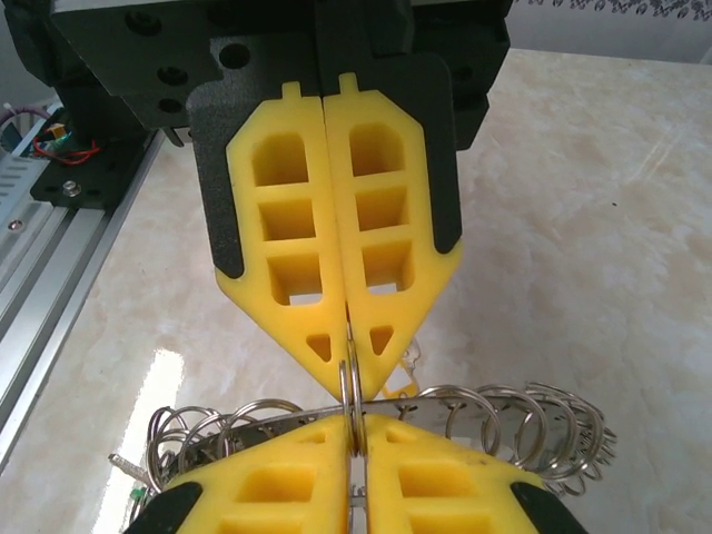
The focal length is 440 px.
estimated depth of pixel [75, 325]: 29.6 centimetres
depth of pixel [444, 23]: 11.3 centimetres
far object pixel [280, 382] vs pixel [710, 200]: pixel [710, 200]
